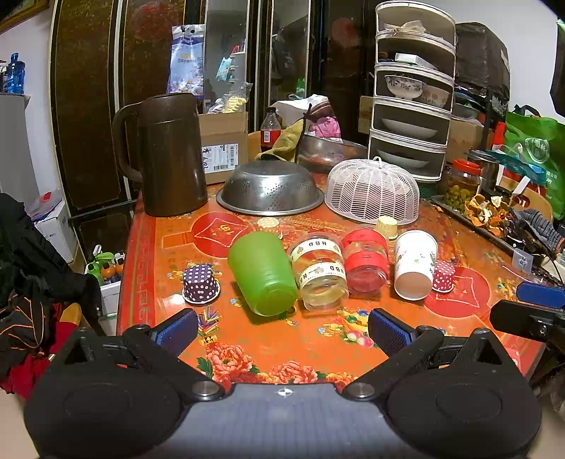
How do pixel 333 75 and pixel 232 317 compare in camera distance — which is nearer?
pixel 232 317

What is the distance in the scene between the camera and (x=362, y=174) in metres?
0.498

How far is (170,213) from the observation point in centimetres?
51.4

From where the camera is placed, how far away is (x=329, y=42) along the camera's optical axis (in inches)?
39.52

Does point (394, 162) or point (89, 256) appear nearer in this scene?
point (394, 162)

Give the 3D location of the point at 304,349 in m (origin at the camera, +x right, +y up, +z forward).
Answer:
(0.023, -0.104, 0.261)

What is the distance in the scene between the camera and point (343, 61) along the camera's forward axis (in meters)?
1.114

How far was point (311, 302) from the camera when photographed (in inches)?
11.84

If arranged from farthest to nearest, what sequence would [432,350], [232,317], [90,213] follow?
[90,213]
[232,317]
[432,350]

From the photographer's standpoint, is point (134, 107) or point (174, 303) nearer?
point (174, 303)

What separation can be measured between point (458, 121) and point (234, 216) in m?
0.946

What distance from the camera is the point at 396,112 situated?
575 mm

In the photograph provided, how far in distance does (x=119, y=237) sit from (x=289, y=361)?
1.157m

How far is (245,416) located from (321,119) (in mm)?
787

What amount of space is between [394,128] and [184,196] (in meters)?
0.564

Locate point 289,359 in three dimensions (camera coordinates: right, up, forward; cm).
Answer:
(0.7, -11.0, 24.9)

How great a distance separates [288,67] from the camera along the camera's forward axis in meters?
1.046

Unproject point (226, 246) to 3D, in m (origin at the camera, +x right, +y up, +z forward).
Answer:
(-0.091, 0.006, 0.425)

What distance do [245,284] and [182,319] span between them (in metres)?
0.152

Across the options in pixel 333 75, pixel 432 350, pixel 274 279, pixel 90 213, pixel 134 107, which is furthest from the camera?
pixel 333 75

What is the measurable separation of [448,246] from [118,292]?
114.7 cm

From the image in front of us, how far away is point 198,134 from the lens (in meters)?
0.506

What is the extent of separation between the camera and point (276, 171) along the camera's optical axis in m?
0.562
